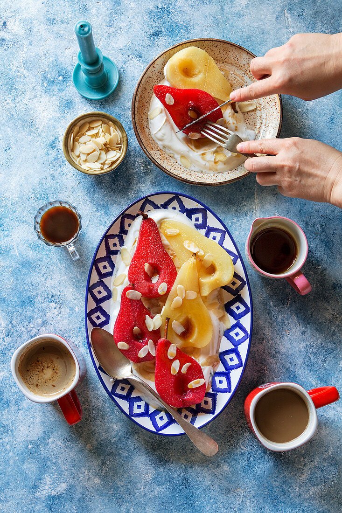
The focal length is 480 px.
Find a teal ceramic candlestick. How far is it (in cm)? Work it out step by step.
Location: (93, 67)
Endpoints: (80, 22), (101, 99)
Size in pixels = sqrt((101 - 80)^2 + (99 - 22)^2) = 80 px
Actual size: about 11.9 cm
Depth = focal length * actual size / size in pixels = 480 * 11.9 / 80 = 71.4 cm
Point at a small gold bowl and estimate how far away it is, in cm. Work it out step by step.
Location: (89, 119)
Endpoints: (62, 144), (126, 136)
Size in pixels = sqrt((126 - 62)^2 + (144 - 136)^2) = 64 px
Actual size: about 9.4 cm
Depth = focal length * actual size / size in pixels = 480 * 9.4 / 64 = 70.5 cm
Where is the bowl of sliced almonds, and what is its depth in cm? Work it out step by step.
Location: (95, 143)
Endpoints: (63, 149), (127, 138)
Size in pixels = sqrt((127 - 63)^2 + (149 - 138)^2) = 65 px
Actual size: about 9.5 cm
Depth = focal length * actual size / size in pixels = 480 * 9.5 / 65 = 70.2 cm
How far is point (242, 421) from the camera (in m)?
0.71
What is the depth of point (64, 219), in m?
0.71
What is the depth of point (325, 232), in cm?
73.4
